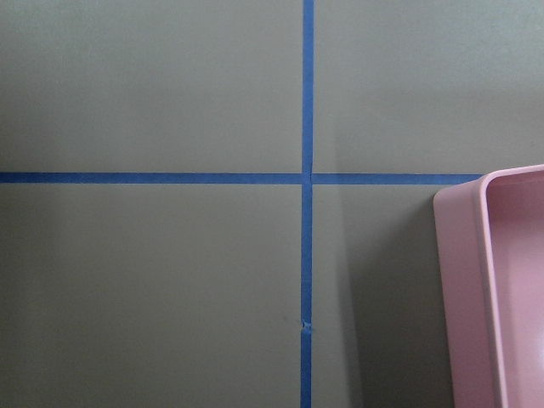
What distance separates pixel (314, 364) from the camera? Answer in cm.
36.3 centimetres

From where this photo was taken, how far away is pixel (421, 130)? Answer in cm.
36.4 centimetres

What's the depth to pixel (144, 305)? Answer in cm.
36.2 centimetres

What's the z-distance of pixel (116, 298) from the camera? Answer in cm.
36.2 centimetres

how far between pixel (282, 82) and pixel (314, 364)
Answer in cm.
26.1 centimetres

